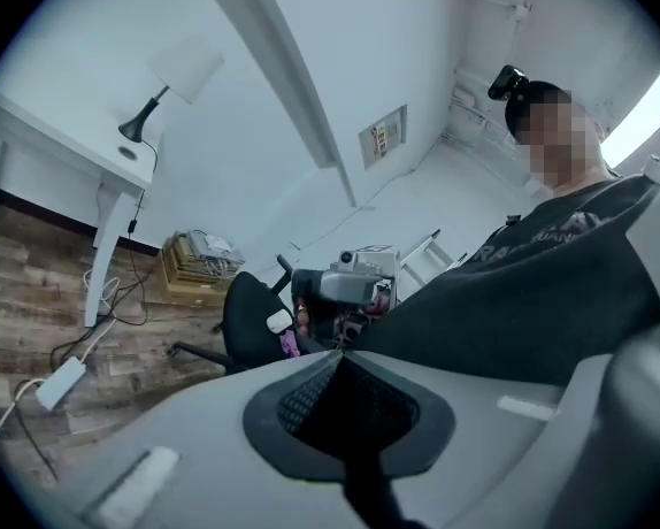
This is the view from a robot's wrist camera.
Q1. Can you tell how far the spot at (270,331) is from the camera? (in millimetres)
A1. 731 millimetres

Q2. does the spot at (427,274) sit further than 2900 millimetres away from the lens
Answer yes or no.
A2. no

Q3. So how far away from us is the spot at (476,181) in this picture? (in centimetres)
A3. 159.2 centimetres

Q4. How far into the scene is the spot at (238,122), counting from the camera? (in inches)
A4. 28.6 inches

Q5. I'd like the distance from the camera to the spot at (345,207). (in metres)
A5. 1.875 metres

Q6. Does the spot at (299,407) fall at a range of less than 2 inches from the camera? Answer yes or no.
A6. no

